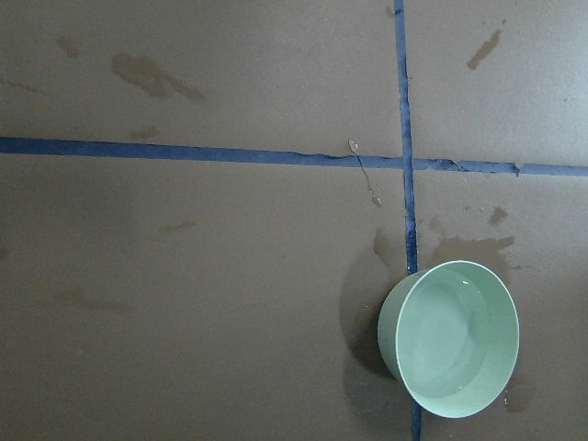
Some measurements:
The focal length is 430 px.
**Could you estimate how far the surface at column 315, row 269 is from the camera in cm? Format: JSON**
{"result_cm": 33.8}

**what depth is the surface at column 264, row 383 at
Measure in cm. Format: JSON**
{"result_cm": 31.9}

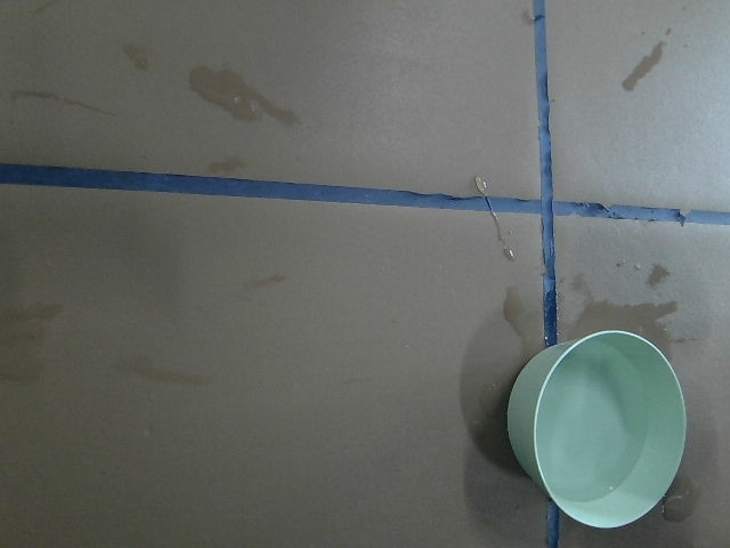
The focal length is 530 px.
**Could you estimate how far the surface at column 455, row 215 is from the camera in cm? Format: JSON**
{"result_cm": 34.7}

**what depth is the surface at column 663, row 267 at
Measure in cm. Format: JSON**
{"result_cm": 40.3}

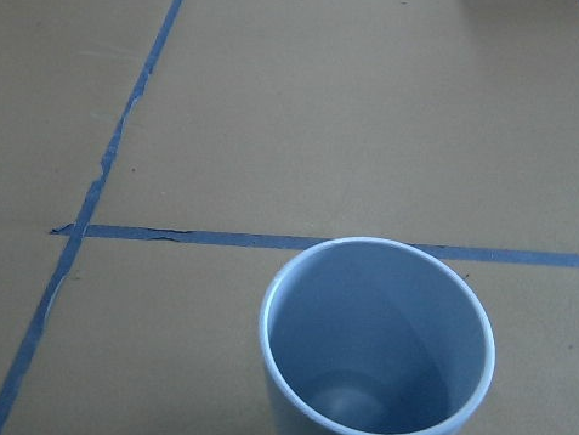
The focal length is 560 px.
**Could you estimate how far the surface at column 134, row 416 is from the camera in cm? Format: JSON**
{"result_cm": 27.3}

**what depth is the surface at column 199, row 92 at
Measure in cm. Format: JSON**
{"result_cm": 45.5}

